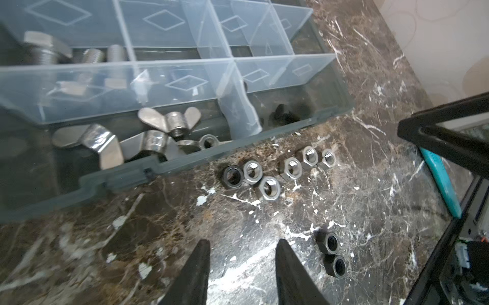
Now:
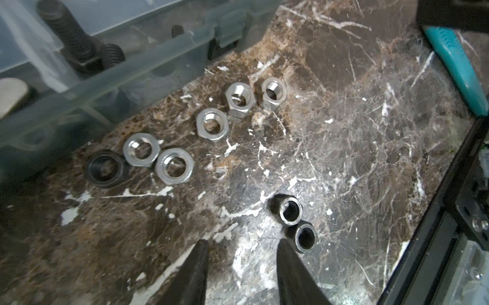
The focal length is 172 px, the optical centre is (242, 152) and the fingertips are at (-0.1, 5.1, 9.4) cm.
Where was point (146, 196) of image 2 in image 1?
[245, 202]
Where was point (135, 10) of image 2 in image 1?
[261, 87]
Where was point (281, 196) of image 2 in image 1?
[323, 231]
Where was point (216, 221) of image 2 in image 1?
[282, 235]
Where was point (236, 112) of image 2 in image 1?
[305, 164]
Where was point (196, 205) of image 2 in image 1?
[272, 219]
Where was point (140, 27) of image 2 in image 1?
[258, 96]
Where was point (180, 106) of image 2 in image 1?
[272, 150]
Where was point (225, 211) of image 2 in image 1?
[288, 230]
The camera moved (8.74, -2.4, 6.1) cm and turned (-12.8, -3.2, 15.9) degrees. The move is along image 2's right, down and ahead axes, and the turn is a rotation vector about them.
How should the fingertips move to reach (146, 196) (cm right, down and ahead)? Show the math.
Same point in image 1: (245, 202)
Lens distortion: small
With the camera's turn undone = (245, 202) rotated by (12.8, 3.2, -15.9) degrees = (262, 159)
Shift in x = 262 - 146 = 116 px
Pixels from centre = 262 - 242 = 20 px
Depth = (focal length * move right - pixels from centre * move ahead) / shift = (172 * 8.74 - 20 * 6.1) / 116 = (1503.28 - 122) / 116 = 1381.28 / 116 = 11.9 cm
Right of the camera: about -6.7 cm
Down from the camera: about 2.9 cm
Offset = (right, down, depth) - fingertips = (-6.7, 2.9, 11.9) - (-0.1, 5.1, 9.4) = (-6.6, -2.2, 2.5) cm
Between the fingers? no
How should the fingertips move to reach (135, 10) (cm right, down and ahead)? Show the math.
Same point in image 1: (261, 87)
Lens distortion: small
With the camera's turn undone = (261, 87) rotated by (12.8, 3.2, -15.9) degrees = (247, 33)
Shift in x = 247 - 135 = 112 px
Pixels from centre = 247 - 242 = 5 px
Depth = (focal length * move right - pixels from centre * move ahead) / shift = (172 * 8.74 - 5 * 6.1) / 112 = (1503.28 - 30.5) / 112 = 1472.78 / 112 = 13.1 cm
Right of the camera: about -8.2 cm
Down from the camera: about -10.2 cm
Offset = (right, down, depth) - fingertips = (-8.2, -10.2, 13.1) - (-0.1, 5.1, 9.4) = (-8.1, -15.3, 3.7) cm
Between the fingers? no
